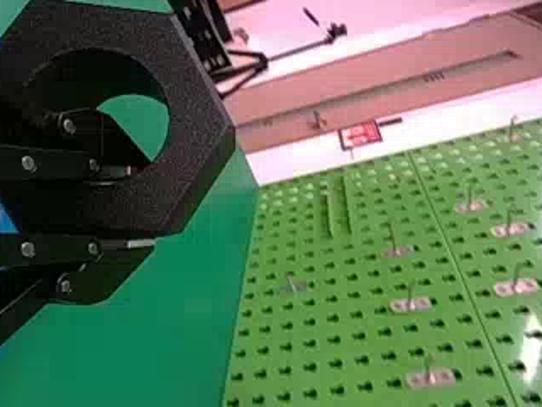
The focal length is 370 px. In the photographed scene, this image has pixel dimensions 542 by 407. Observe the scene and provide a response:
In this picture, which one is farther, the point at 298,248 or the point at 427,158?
the point at 427,158

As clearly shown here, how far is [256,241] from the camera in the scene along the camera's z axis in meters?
1.030

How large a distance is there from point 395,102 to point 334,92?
0.408m

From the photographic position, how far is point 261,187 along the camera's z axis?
1.241m

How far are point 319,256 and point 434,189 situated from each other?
1.187 feet

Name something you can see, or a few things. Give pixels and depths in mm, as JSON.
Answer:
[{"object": "small red-and-white panel", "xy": [363, 133], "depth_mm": 1546}]

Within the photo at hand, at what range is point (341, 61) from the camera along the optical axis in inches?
91.80

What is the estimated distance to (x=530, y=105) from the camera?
4.230 feet

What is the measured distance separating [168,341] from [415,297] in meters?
0.471

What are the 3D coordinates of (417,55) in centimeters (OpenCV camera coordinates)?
(84.3, -85.5, 204.0)

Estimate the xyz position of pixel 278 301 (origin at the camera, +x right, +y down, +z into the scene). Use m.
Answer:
(0.019, 0.223, 0.835)

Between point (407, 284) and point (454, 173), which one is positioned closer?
point (407, 284)

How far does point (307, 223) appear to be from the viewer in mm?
1016

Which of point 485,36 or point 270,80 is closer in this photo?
point 485,36

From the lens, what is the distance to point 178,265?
671mm

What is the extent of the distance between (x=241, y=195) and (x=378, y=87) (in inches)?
46.57

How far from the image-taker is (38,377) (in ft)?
1.242

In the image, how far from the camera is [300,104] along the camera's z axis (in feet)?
6.546
